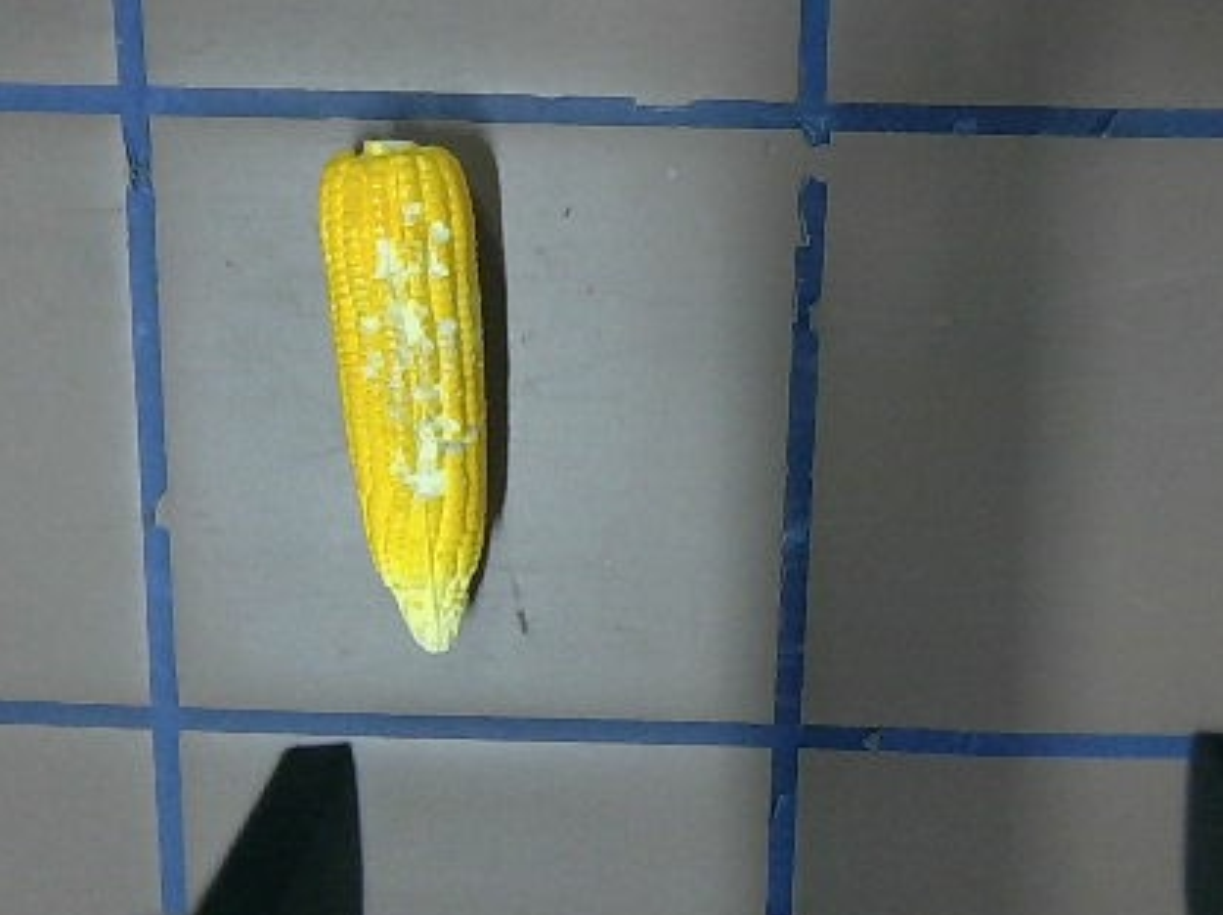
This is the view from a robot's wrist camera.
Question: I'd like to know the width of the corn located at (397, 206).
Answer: 0.047 meters

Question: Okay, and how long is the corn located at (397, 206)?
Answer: 0.182 meters

